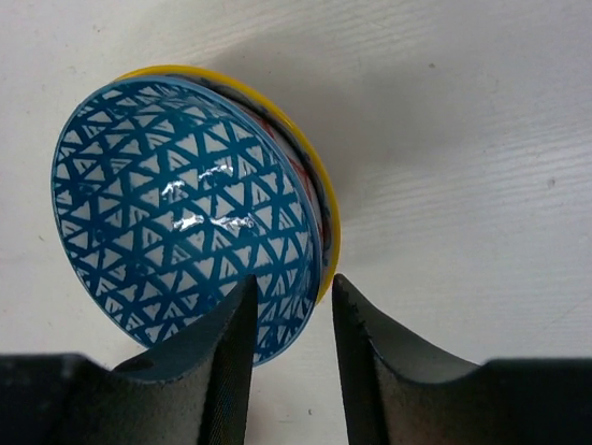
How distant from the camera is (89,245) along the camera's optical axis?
17.7 centimetres

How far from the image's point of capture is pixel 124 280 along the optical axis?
18.3 centimetres

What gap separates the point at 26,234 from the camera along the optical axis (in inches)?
11.29

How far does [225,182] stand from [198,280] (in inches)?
1.80

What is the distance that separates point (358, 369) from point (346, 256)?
0.138 meters

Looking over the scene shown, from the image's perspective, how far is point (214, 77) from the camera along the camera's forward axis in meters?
0.138

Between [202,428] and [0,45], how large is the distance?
248mm

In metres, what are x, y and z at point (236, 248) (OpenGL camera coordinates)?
(-0.026, -0.012, -0.189)

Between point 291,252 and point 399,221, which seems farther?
point 399,221

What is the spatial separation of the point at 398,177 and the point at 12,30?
20.9cm

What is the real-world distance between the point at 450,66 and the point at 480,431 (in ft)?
0.513

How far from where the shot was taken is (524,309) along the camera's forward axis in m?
0.201

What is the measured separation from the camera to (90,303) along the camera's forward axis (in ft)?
0.984

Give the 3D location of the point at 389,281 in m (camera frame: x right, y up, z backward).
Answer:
(0.048, -0.030, -0.217)

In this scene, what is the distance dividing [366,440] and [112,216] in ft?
0.480

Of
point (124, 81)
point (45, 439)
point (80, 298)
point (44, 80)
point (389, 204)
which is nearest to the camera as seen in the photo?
point (45, 439)

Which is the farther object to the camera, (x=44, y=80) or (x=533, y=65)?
(x=44, y=80)

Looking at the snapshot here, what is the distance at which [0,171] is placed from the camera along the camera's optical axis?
266 mm

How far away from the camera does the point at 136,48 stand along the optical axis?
0.200 meters

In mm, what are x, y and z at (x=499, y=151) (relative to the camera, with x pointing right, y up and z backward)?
(84, 29, -173)

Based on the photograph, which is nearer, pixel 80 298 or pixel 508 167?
pixel 508 167

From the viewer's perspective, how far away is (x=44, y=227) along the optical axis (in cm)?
27.8

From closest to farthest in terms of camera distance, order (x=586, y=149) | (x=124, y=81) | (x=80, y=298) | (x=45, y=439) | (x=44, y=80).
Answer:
1. (x=45, y=439)
2. (x=124, y=81)
3. (x=586, y=149)
4. (x=44, y=80)
5. (x=80, y=298)
